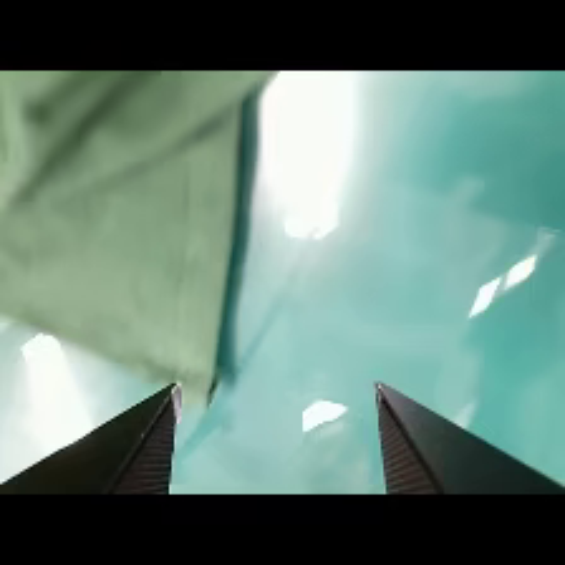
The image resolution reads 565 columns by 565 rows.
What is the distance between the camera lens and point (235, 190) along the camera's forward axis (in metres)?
0.241

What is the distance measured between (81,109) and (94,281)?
90 mm

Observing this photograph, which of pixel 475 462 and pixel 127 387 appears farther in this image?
pixel 127 387

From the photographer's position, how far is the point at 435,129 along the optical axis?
19.7 cm

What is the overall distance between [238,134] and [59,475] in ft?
0.523

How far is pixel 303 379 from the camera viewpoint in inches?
11.06

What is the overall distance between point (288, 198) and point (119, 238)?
9.3 centimetres

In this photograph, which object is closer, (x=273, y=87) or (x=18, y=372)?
(x=273, y=87)

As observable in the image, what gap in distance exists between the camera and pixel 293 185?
22.9 centimetres

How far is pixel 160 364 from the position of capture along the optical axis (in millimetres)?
319

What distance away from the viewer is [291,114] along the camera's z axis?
0.215 m

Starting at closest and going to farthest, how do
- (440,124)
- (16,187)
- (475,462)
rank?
(475,462), (440,124), (16,187)

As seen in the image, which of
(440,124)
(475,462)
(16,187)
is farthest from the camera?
(16,187)

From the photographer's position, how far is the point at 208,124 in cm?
23.1

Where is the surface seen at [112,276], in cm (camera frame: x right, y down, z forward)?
(-6.9, -1.9, 29.8)

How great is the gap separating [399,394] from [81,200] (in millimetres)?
185

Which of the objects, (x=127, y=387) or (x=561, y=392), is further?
(x=127, y=387)

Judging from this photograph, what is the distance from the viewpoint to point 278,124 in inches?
8.63

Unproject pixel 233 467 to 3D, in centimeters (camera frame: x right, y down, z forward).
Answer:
(-0.7, 9.1, 34.0)

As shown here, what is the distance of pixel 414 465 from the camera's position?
145 mm

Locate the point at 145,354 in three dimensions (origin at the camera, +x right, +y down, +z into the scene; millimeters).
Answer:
(-55, 22, 320)

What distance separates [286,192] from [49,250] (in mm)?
142
